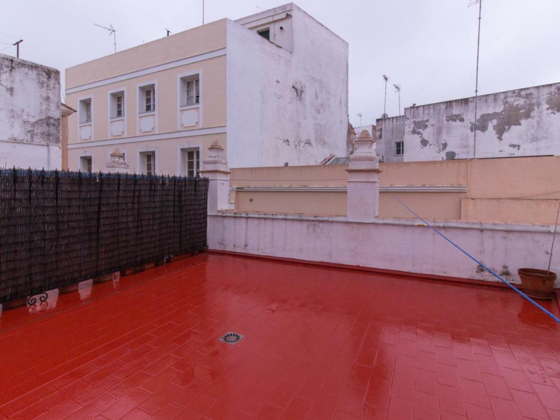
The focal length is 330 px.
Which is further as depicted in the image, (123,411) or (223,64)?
(223,64)

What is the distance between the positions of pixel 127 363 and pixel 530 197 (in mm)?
9578

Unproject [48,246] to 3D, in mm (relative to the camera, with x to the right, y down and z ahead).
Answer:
(-3234, 516, 4592)

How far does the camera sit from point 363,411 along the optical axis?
2.49m

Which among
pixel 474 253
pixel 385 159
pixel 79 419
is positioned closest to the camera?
pixel 79 419

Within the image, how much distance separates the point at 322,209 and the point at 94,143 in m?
11.3

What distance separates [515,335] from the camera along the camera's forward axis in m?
3.76

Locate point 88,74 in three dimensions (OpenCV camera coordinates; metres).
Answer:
(-8.68, -6.13, 14.94)

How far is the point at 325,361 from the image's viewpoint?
10.3 ft

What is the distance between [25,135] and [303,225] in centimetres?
687

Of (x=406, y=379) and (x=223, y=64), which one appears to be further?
(x=223, y=64)

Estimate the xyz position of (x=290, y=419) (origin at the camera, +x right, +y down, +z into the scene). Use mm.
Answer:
(75, 1493, 2389)

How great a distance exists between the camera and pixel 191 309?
14.4 feet

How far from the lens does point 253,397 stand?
2.62m

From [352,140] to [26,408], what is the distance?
19137 millimetres

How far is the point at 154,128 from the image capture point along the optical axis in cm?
1332

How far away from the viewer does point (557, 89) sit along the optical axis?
46.1 feet

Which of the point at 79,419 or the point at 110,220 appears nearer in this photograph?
the point at 79,419

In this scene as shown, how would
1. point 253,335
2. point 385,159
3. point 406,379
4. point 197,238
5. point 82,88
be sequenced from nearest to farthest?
point 406,379
point 253,335
point 197,238
point 82,88
point 385,159

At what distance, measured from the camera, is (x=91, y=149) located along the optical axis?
49.8ft

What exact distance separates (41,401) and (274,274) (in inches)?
159

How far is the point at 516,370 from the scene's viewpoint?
3.05 m

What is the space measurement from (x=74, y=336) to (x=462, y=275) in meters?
5.66
